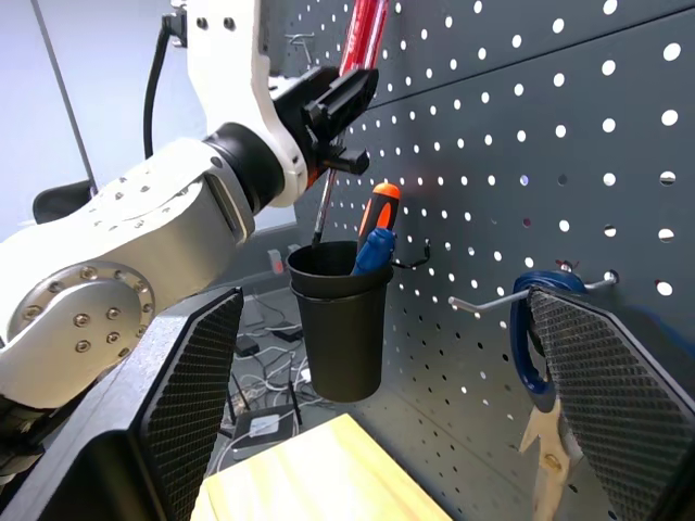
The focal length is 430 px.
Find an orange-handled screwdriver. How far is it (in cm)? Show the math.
Pixel: (382, 206)
Edge pixels: (364, 214), (394, 223)
Apparent size = √((394 − 364)² + (223 − 214)²) = 31 px
Physical size ≈ 2.2 cm
Depth = focal length × physical size / apparent size = 430 × 2.2 / 31 = 30.5 cm
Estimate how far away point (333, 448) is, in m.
0.525
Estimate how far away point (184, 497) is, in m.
0.071
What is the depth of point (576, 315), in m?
0.086
